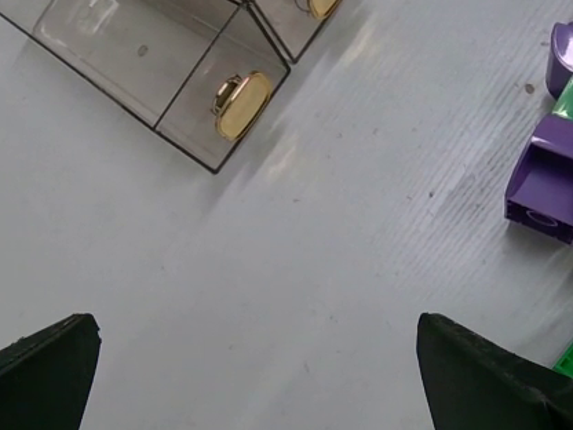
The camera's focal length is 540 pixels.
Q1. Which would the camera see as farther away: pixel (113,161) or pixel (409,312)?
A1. pixel (113,161)

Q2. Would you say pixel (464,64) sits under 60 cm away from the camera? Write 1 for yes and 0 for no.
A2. 1

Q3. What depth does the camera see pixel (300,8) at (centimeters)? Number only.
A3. 30.8

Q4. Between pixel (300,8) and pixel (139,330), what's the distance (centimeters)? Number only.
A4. 20.7

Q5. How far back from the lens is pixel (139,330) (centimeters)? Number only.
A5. 32.1

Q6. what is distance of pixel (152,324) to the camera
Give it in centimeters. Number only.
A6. 31.9

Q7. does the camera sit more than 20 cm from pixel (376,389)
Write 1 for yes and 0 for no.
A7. 1

